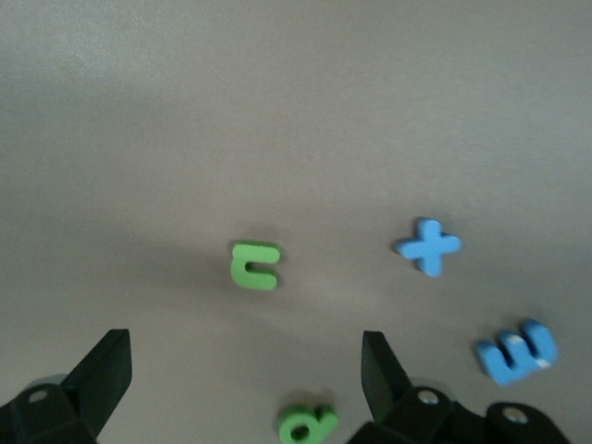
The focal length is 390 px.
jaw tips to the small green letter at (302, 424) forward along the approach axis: 5.0 centimeters.
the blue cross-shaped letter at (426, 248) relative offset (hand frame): Right 8.9 centimeters; up 3.7 centimeters; forward 3.9 centimeters.
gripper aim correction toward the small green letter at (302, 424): Right 2.8 centimeters; down 6.6 centimeters.
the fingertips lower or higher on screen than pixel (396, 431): Higher.
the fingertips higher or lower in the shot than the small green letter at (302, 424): Higher.
